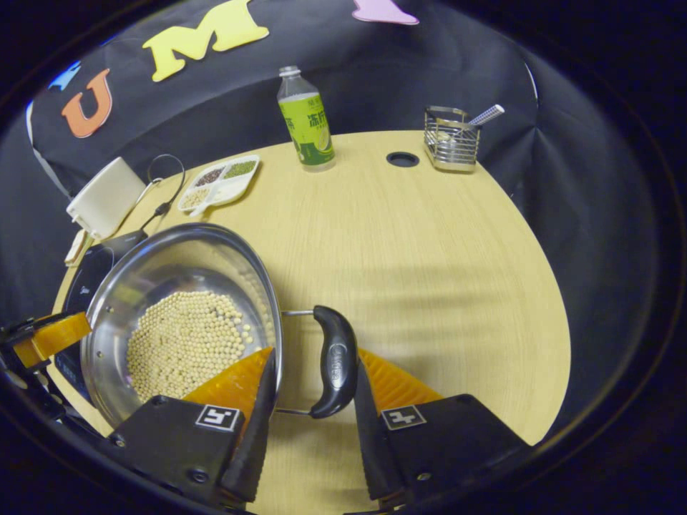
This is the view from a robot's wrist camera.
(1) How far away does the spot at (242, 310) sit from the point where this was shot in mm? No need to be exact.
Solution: Approx. 192 mm.
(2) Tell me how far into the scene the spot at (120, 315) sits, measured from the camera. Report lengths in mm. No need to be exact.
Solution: Approx. 170 mm.
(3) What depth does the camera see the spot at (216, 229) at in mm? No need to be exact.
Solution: Approx. 175 mm.
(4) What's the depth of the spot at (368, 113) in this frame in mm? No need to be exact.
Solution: Approx. 496 mm.
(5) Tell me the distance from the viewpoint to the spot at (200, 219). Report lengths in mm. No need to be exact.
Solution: Approx. 332 mm.
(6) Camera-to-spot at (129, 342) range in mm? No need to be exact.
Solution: Approx. 166 mm.
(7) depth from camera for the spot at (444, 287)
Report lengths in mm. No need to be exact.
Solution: Approx. 209 mm.
